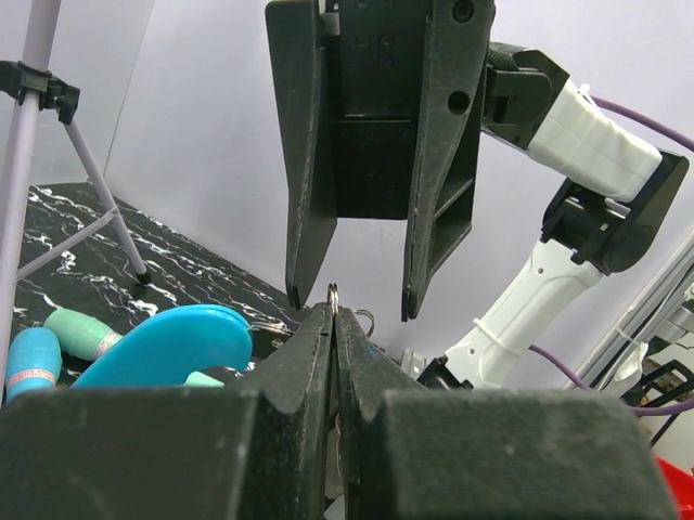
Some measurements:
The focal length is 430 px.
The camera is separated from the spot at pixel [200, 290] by 699 mm.
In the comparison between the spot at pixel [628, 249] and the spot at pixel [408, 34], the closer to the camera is the spot at pixel [408, 34].
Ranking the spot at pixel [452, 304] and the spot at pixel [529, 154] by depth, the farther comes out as the spot at pixel [452, 304].
